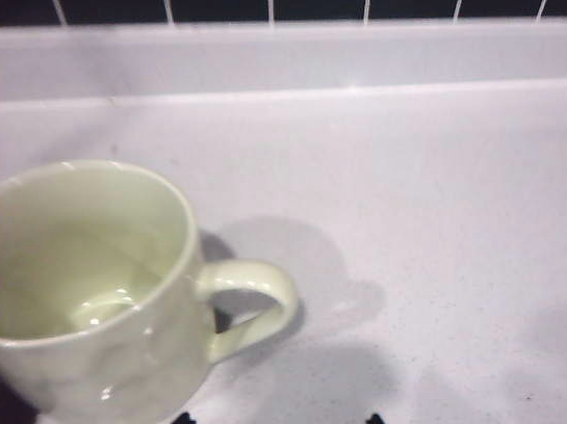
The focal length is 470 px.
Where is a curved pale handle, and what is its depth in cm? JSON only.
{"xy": [263, 277], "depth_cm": 19.0}
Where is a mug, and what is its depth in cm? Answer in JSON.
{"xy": [106, 340], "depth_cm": 15.5}
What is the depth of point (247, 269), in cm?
19.1
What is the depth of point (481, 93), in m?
0.44
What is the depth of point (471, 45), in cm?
40.9
